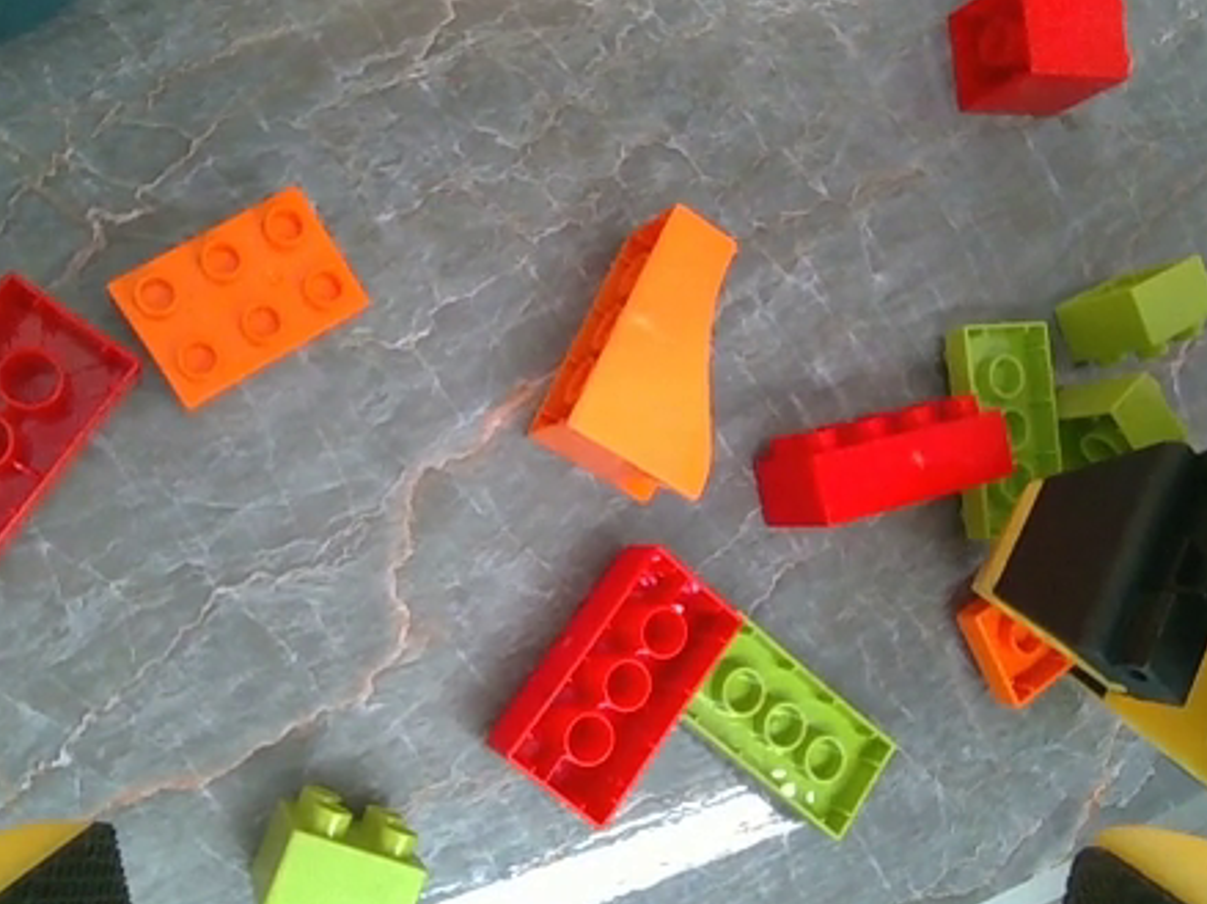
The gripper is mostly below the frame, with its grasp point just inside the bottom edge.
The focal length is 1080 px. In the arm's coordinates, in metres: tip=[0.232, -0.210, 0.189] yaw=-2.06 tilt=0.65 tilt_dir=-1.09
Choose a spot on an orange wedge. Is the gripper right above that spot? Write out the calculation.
Orange wedge: pixel (644, 358)
Where the gripper would land: (305, 675)
Error right in the image ≈ 0.075 m
Error up in the image ≈ 0.075 m
Image right, in the arm's axes = (cos(yaw), sin(yaw)) = (cos(-2.06), sin(-2.06)) = (-0.470, -0.883)
Image up, in the arm's axes = (-sin(yaw), cos(yaw)) = (0.883, -0.470)
Move = error right · image right + error up · image up = 0.075 · (-0.470, -0.883) + 0.075 · (0.883, -0.470) = (0.031, -0.101) m
Goal = tip + move = (0.232, -0.210) + (0.031, -0.101) = (0.263, -0.311) m
Distance to move = √(0.031² + (-0.101)²) = 0.106 m
Lined up (within 0.02 m)? 0.106 ≥ 0.02, so no
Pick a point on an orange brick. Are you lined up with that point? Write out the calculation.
Orange brick: pixel (240, 295)
Where the gripper would land: (305, 675)
Error right in the image ≈ -0.017 m
Error up in the image ≈ 0.086 m
Image right, in the arm's axes = (cos(yaw), sin(yaw)) = (cos(-2.06), sin(-2.06)) = (-0.470, -0.883)
Image up, in the arm's axes = (-sin(yaw), cos(yaw)) = (0.883, -0.470)
Move = error right · image right + error up · image up = -0.017 · (-0.470, -0.883) + 0.086 · (0.883, -0.470) = (0.084, -0.025) m
Goal = tip + move = (0.232, -0.210) + (0.084, -0.025) = (0.316, -0.235) m
Distance to move = √(0.084² + (-0.025)²) = 0.088 m
Lined up (within 0.02 m)? 0.088 ≥ 0.02, so no
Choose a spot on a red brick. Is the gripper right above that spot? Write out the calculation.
Red brick: pixel (1040, 42)
Where the gripper would land: (305, 675)
Error right in the image ≈ 0.202 m
Error up in the image ≈ 0.174 m
Image right, in the arm's axes = (cos(yaw), sin(yaw)) = (cos(-2.06), sin(-2.06)) = (-0.470, -0.883)
Image up, in the arm's axes = (-sin(yaw), cos(yaw)) = (0.883, -0.470)
Move = error right · image right + error up · image up = 0.202 · (-0.470, -0.883) + 0.174 · (0.883, -0.470) = (0.059, -0.260) m
Goal = tip + move = (0.232, -0.210) + (0.059, -0.260) = (0.291, -0.470) m
Distance to move = √(0.059² + (-0.260)²) = 0.267 m
Lined up (within 0.02 m)? 0.267 ≥ 0.02, so no
